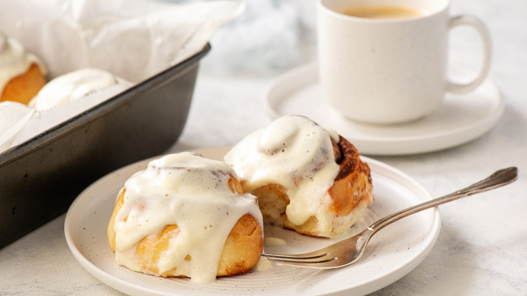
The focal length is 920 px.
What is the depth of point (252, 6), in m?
0.855
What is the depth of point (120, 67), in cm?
65.3
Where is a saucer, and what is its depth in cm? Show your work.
Pixel: (399, 136)
Edges: (267, 105), (494, 124)
Apparent size = √((494 − 267)² + (124 − 105)²) = 228 px
True size ≈ 16.2 cm
Depth = focal length × true size ÷ apparent size = 920 × 16.2 ÷ 228 = 65.4 cm
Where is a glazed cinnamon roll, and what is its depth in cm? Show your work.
Pixel: (186, 220)
Edges: (113, 213), (261, 227)
Apparent size = √((261 − 113)² + (227 − 213)²) = 149 px
True size ≈ 7.6 cm
Depth = focal length × true size ÷ apparent size = 920 × 7.6 ÷ 149 = 46.9 cm
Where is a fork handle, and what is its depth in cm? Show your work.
Pixel: (463, 192)
Edges: (368, 228), (517, 172)
Apparent size = √((517 − 368)² + (228 − 172)²) = 159 px
True size ≈ 9.0 cm
Depth = focal length × true size ÷ apparent size = 920 × 9.0 ÷ 159 = 52.1 cm
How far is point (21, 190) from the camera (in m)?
0.507
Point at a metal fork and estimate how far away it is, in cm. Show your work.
Pixel: (361, 240)
Edges: (272, 260), (517, 171)
Apparent size = √((517 − 272)² + (260 − 171)²) = 261 px
True size ≈ 13.8 cm
Depth = focal length × true size ÷ apparent size = 920 × 13.8 ÷ 261 = 48.6 cm
